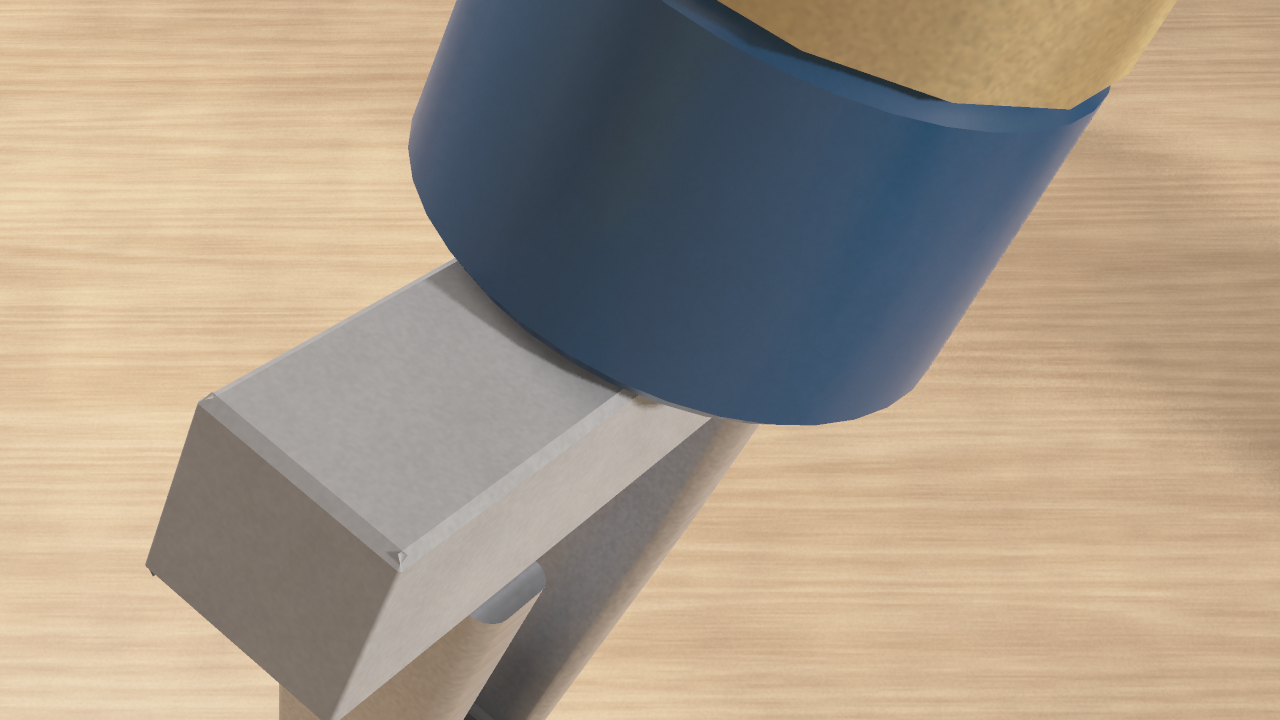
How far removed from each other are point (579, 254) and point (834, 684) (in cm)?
27.0

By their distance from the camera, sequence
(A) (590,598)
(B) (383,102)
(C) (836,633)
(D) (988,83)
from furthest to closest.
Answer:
(B) (383,102) > (C) (836,633) > (A) (590,598) > (D) (988,83)

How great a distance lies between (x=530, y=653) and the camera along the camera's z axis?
0.938ft

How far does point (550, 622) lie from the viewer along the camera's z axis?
284 mm

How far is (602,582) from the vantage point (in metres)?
0.279

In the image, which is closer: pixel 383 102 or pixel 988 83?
pixel 988 83

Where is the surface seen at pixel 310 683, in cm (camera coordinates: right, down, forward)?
(-3.2, 3.1, 18.0)

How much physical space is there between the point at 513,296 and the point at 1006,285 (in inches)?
14.29

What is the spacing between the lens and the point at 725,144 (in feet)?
0.570

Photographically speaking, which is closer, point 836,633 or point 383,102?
point 836,633

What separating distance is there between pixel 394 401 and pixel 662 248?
0.099 feet

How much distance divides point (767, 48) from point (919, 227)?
26 mm

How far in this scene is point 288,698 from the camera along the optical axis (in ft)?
0.800

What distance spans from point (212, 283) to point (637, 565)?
0.299 m

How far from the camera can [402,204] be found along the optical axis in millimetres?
567

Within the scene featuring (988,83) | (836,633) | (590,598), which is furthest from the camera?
(836,633)

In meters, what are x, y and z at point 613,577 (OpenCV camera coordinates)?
(-0.004, 0.033, 0.278)

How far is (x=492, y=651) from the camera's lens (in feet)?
0.709

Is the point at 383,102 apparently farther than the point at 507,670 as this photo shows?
Yes

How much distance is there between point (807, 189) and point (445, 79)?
45 mm

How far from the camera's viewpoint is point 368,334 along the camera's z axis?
0.187 metres

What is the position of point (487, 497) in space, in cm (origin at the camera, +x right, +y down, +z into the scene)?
(-1.5, 1.3, 17.7)

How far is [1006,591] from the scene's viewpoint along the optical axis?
1.494ft
